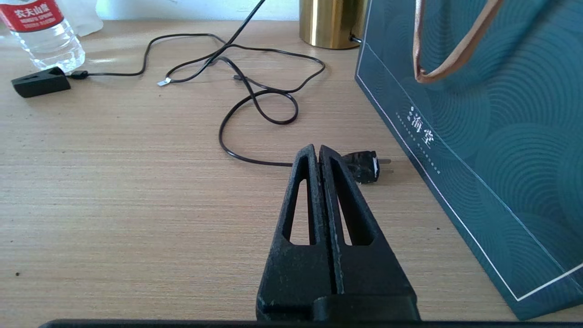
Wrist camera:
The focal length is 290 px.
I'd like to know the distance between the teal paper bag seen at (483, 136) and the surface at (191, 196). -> The surface at (191, 196) lies at a distance from the teal paper bag seen at (483, 136) of about 249 millimeters.
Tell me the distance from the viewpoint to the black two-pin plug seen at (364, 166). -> The picture puts the black two-pin plug seen at (364, 166) at a depth of 282 millimeters.
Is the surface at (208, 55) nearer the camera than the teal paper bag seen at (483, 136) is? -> No.
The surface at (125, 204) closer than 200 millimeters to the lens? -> No.
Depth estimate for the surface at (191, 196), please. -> Along the camera's viewing axis, the surface at (191, 196) is 281 millimeters out.
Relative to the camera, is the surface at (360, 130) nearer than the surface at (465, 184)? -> No.
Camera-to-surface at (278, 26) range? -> Measured from the camera, the surface at (278, 26) is 524 millimeters away.
